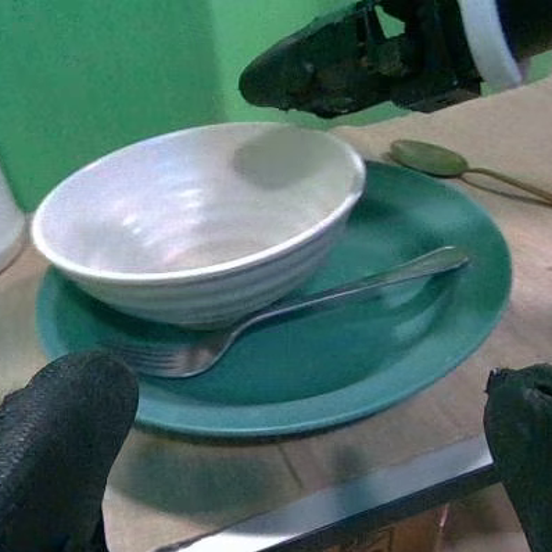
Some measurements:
What's the bowl at (190,228)'s width?
=> 13.5 centimetres
